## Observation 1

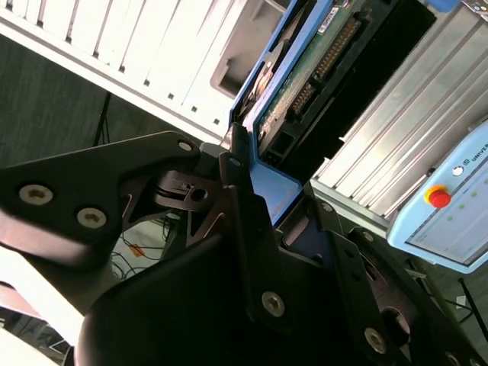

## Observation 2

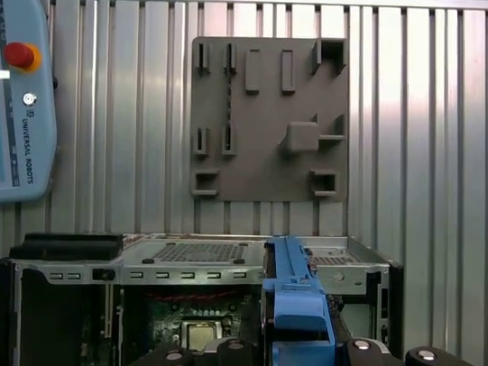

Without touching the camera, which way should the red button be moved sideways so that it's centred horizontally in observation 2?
right

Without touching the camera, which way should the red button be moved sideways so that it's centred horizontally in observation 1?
left

